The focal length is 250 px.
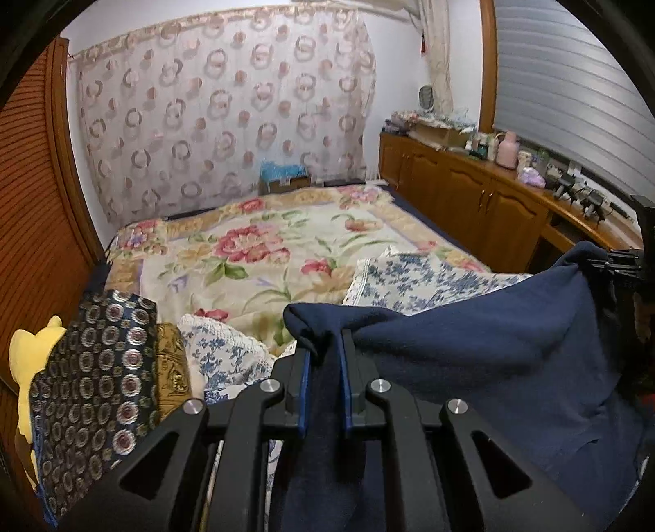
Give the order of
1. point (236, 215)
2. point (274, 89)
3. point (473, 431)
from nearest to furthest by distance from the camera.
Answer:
1. point (473, 431)
2. point (236, 215)
3. point (274, 89)

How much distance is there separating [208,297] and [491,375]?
0.697 meters

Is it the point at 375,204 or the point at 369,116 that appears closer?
the point at 375,204

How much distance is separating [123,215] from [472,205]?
7.968 feet

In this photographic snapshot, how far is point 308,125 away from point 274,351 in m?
1.688

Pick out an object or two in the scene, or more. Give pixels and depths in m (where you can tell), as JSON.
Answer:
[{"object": "navy blue fleece garment", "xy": [491, 348], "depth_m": 0.168}, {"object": "yellow plush toy", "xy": [29, 360]}, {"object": "floral blanket", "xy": [262, 254], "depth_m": 0.857}, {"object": "patterned dark cushion", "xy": [98, 377]}, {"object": "wooden cabinet", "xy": [471, 197], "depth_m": 1.275}]

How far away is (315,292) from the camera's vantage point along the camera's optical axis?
2.269 feet

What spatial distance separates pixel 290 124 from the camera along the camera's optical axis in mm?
1608

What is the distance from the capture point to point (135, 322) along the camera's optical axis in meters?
0.148

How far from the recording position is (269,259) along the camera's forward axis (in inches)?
32.71

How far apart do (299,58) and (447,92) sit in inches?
45.14

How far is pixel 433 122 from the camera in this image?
1.314 m

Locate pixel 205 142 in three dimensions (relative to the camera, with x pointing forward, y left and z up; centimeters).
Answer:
(144.5, 82.6, 90.7)

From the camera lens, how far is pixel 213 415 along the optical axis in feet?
0.211

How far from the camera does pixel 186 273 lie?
770 millimetres

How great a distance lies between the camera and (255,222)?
3.441ft

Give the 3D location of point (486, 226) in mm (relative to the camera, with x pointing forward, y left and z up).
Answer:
(1228, -938, 269)

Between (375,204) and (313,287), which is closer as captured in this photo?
(313,287)
